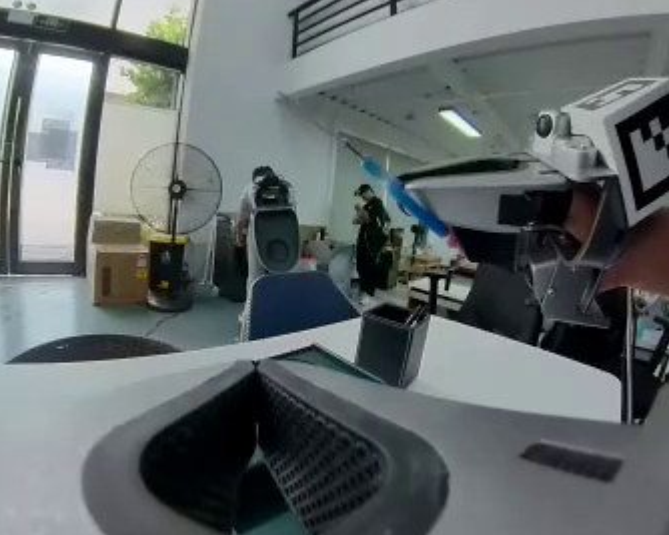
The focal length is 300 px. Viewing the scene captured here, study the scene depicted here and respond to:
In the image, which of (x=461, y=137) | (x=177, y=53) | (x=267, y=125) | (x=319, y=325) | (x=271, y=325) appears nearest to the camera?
(x=271, y=325)

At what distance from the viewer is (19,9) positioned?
120.1 cm

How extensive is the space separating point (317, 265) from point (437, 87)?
280.5 cm

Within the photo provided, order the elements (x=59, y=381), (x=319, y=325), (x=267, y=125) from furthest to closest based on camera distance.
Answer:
(x=267, y=125) → (x=319, y=325) → (x=59, y=381)

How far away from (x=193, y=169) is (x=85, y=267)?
67.07 inches

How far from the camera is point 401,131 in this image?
5.846 metres

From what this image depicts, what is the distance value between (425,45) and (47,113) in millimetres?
3729

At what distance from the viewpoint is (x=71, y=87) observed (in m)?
1.941

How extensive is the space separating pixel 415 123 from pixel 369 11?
264.0cm

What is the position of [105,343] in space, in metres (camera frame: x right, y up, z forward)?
(-0.531, -0.207, 0.590)

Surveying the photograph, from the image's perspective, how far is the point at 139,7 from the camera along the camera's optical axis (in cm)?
216.8

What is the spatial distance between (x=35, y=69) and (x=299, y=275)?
11.239 ft

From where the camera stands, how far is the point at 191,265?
3.096m

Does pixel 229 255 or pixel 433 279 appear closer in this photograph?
pixel 433 279

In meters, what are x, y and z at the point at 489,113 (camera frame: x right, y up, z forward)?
(2.362, 2.111, 4.009)

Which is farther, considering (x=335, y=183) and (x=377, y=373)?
(x=335, y=183)

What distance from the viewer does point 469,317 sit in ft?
5.993

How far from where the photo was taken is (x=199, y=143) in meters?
2.998

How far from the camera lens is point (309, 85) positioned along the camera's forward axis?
125.84 inches

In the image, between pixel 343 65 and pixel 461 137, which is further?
pixel 461 137

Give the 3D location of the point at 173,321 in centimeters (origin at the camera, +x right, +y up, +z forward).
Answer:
(-128.7, -48.6, 224.8)

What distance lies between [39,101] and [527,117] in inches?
245.61

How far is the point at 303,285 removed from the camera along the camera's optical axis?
0.930 m
